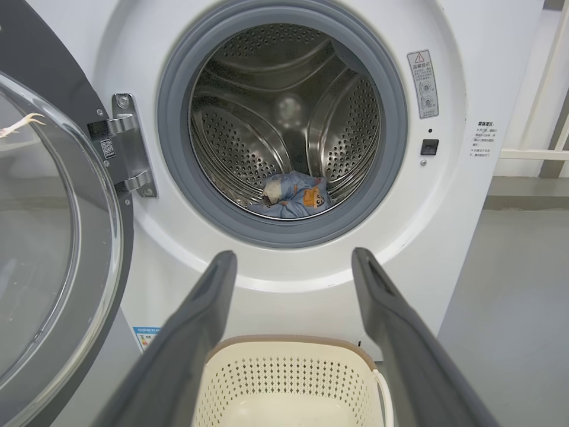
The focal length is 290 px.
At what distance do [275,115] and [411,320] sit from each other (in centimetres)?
70.2

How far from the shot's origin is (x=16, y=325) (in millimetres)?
268

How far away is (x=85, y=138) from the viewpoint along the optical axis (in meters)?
0.223

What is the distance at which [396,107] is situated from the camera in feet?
1.188

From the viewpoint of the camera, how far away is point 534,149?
1.240m

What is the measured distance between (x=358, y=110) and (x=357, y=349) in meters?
0.544

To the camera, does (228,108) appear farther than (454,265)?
Yes

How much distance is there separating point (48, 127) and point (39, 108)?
0.083ft

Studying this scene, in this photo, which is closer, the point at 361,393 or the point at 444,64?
the point at 444,64

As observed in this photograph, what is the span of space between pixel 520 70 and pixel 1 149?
0.548 metres

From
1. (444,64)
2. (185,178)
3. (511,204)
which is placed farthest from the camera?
(511,204)

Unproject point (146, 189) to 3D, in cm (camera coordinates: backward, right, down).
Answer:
(-42.2, -19.5, -3.4)

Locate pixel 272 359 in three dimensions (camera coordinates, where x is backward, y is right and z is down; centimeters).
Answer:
(-52.4, -2.1, 26.1)

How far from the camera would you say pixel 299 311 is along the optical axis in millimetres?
513

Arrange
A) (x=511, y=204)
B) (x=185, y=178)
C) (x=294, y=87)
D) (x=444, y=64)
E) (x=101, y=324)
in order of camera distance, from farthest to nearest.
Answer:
1. (x=511, y=204)
2. (x=294, y=87)
3. (x=185, y=178)
4. (x=444, y=64)
5. (x=101, y=324)

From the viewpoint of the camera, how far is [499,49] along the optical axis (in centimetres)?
31.1

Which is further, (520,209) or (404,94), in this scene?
(520,209)

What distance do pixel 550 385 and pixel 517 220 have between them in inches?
30.54

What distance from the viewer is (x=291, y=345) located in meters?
0.508

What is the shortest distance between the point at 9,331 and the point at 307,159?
2.109 feet

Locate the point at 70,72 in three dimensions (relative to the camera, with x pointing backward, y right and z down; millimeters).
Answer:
(-282, -210, -139)

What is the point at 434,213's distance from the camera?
0.414 meters

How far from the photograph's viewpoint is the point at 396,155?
0.395 meters
